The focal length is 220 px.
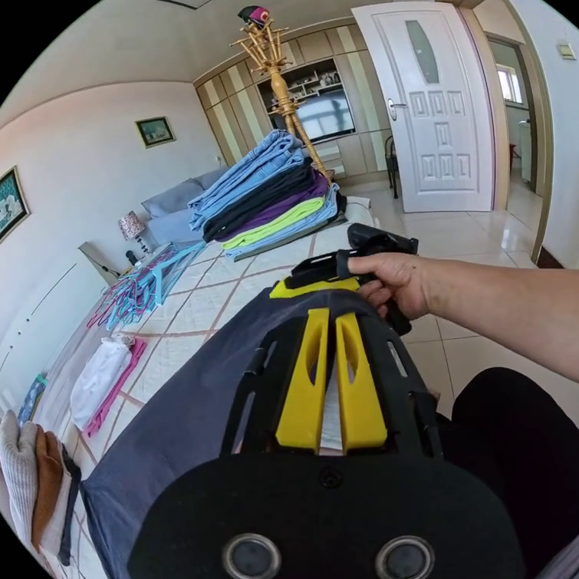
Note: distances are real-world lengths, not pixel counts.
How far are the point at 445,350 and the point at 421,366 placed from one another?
0.17m

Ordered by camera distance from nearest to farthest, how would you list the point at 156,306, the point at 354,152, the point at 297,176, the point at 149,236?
the point at 297,176, the point at 156,306, the point at 149,236, the point at 354,152

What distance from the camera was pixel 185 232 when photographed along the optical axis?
2396 mm

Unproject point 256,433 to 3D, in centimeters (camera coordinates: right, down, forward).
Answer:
(-1.2, 4.6, 6.1)

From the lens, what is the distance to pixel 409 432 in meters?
0.05

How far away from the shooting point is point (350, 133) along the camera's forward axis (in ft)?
10.84

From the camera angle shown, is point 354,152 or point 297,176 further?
point 354,152

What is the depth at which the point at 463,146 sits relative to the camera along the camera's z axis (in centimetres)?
155.9

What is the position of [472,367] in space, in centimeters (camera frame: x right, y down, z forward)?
(91.2, 37.6, 77.5)

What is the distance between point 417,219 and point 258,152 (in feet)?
7.36

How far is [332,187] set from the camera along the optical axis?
85.5 centimetres

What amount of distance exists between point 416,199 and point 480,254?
114.6cm

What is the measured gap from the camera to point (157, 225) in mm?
2504

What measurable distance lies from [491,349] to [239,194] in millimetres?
1405

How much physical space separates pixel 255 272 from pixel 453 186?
2.60m

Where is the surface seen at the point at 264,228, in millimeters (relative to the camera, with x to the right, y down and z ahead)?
(-98, -227, 799)

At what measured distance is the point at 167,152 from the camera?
3069 millimetres

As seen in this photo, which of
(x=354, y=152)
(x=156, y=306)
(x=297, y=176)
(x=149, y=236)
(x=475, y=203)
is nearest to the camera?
(x=297, y=176)

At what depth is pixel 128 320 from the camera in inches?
36.09

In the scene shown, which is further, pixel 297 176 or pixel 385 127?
pixel 385 127

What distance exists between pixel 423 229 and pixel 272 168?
2005 mm

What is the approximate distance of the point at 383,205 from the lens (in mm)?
2823

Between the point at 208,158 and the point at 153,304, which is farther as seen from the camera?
the point at 208,158
